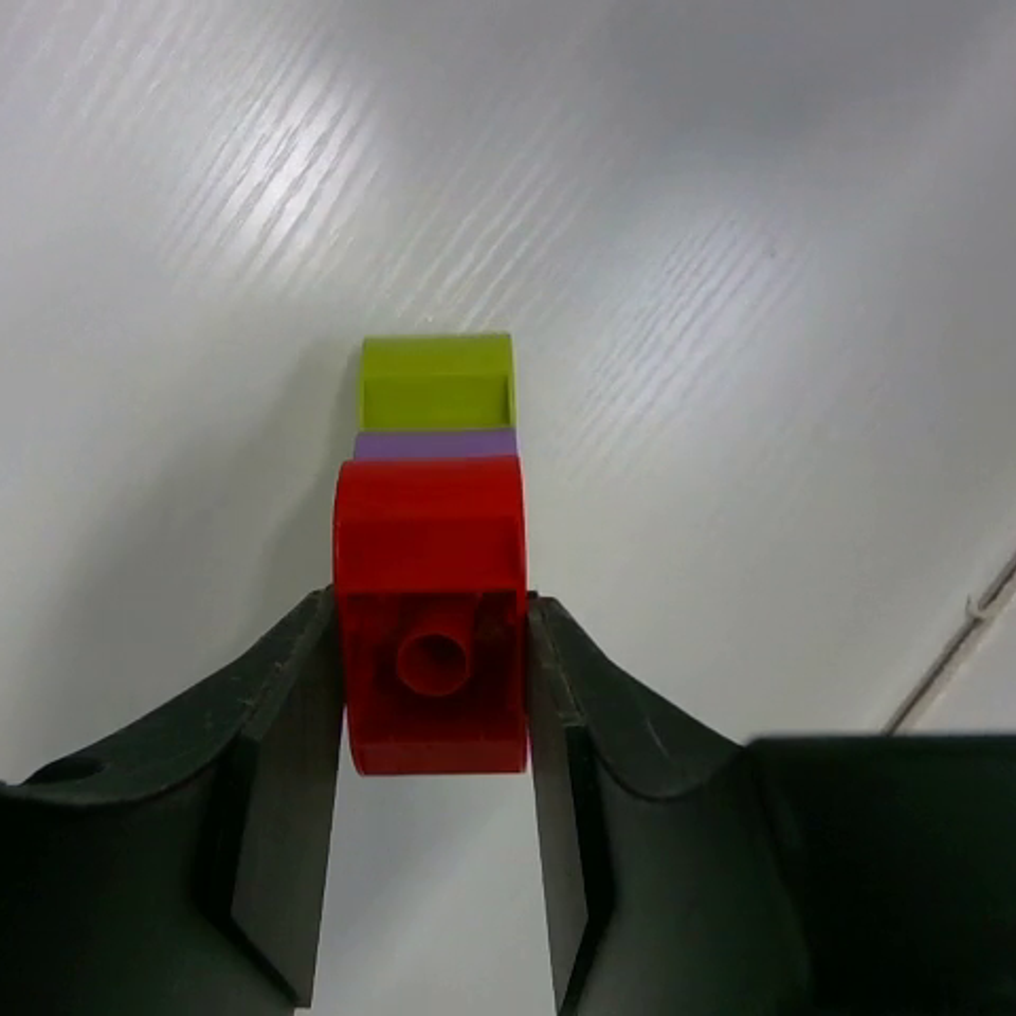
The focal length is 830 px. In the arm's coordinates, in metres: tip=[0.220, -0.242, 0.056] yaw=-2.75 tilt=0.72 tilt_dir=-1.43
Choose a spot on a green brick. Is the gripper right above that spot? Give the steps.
Green brick: pixel (426, 382)
Spot straight below the gripper: (436, 612)
Gap right in the picture: about 0.002 m
Gap up in the picture: about 0.040 m
Picture right, in the arm's axes = (cos(yaw), sin(yaw)) = (cos(-2.75), sin(-2.75)) = (-0.924, -0.382)
Picture up, in the arm's axes = (-sin(yaw), cos(yaw)) = (0.382, -0.924)
Move = gap right * picture right + gap up * picture up = 0.002 * (-0.924, -0.382) + 0.040 * (0.382, -0.924) = (0.013, -0.038) m
Goal = tip + move = (0.220, -0.242) + (0.013, -0.038) = (0.233, -0.280) m
Length of the move = sqrt(0.013^2 + (-0.038)^2) = 0.040 m
Lined up (within 0.02 m)? 0.040 >= 0.02, so no
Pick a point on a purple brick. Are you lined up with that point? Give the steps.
Purple brick: pixel (373, 443)
Spot straight below the gripper: (436, 612)
Gap right in the picture: about -0.009 m
Gap up in the picture: about 0.030 m
Picture right, in the arm's axes = (cos(yaw), sin(yaw)) = (cos(-2.75), sin(-2.75)) = (-0.924, -0.382)
Picture up, in the arm's axes = (-sin(yaw), cos(yaw)) = (0.382, -0.924)
Move = gap right * picture right + gap up * picture up = -0.009 * (-0.924, -0.382) + 0.030 * (0.382, -0.924) = (0.020, -0.024) m
Goal = tip + move = (0.220, -0.242) + (0.020, -0.024) = (0.240, -0.266) m
Length of the move = sqrt(0.020^2 + (-0.024)^2) = 0.031 m
Lined up (within 0.02 m)? 0.031 >= 0.02, so no
